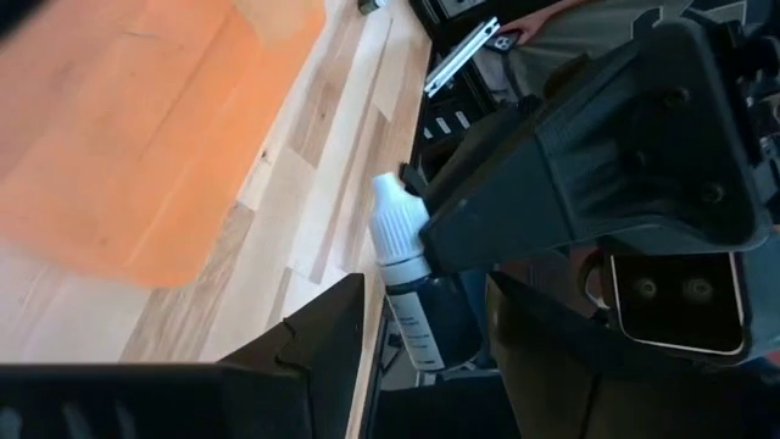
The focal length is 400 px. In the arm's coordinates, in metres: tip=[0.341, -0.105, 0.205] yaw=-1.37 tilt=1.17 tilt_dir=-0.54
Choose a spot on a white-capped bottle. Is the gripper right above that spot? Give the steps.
White-capped bottle: at (402, 271)
Spot straight below the gripper: (90, 338)
Offset right in the picture: about -0.025 m (as if seen from straight overhead; perspective puts the point's pixel right of the landing spot)
Offset up in the picture: about -0.002 m
Picture right, in the arm's axes = (cos(yaw), sin(yaw)) = (cos(-1.37), sin(-1.37)) = (0.199, -0.980)
Picture up, in the arm's axes = (-sin(yaw), cos(yaw)) = (0.980, 0.199)
Move = offset right * picture right + offset up * picture up = -0.025 * (0.199, -0.980) + (-0.002) * (0.980, 0.199) = (-0.007, 0.024) m
New position = tip + move = (0.341, -0.105) + (-0.007, 0.024) = (0.334, -0.081) m
Distance to move = sqrt((-0.007)^2 + 0.024^2) = 0.025 m
Lined up (within 0.02 m)? 0.025 >= 0.02, so no
